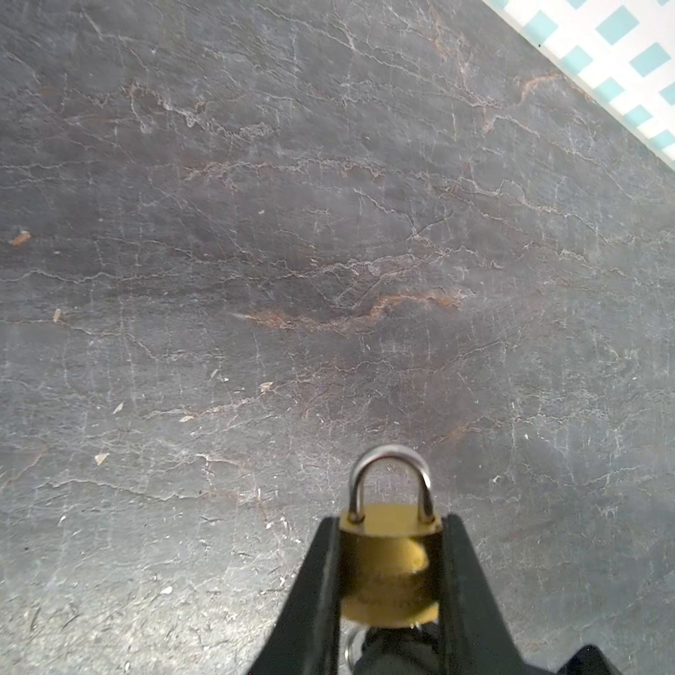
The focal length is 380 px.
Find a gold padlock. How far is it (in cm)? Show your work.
Location: (390, 535)
Endpoints: (341, 536), (440, 536)
Apparent size = 440 - 341 = 99 px
True size ≈ 2.1 cm
Distance from the camera = focal length * true size / apparent size = 380 * 2.1 / 99 = 8.1 cm
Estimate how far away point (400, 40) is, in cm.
31.0
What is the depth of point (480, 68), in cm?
34.9
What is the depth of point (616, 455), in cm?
39.0
